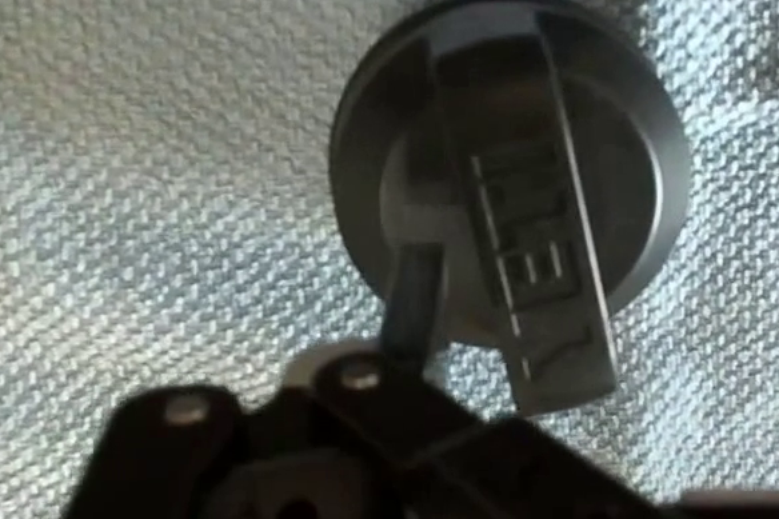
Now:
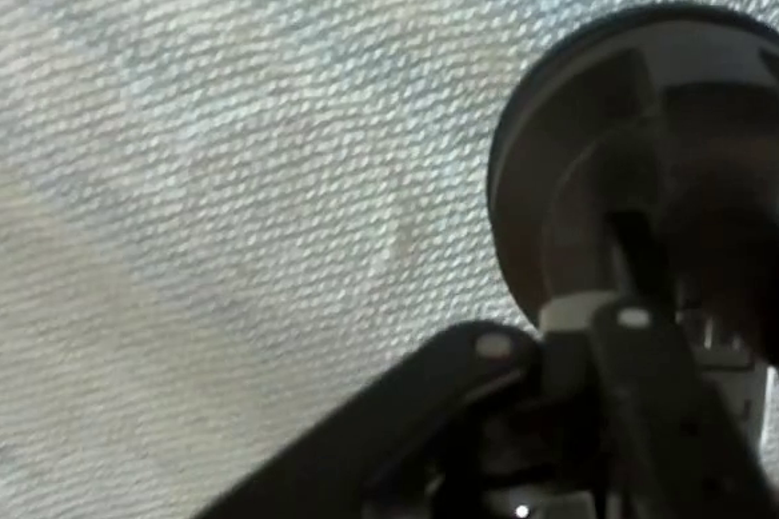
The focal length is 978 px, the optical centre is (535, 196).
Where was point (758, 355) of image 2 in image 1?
moved
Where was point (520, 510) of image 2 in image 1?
moved
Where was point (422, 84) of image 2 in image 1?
hidden
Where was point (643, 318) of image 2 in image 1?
on the gripper
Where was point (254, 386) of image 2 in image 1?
out of view
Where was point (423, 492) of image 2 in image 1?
on the gripper
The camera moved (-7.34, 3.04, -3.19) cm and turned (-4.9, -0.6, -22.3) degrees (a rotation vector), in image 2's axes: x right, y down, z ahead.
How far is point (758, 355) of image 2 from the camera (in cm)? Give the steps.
In image 1: it moved, so can't triangulate
Depth ≈ 16.5 cm
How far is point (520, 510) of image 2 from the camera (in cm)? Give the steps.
In image 1: it moved, so can't triangulate
Depth ≈ 12.3 cm
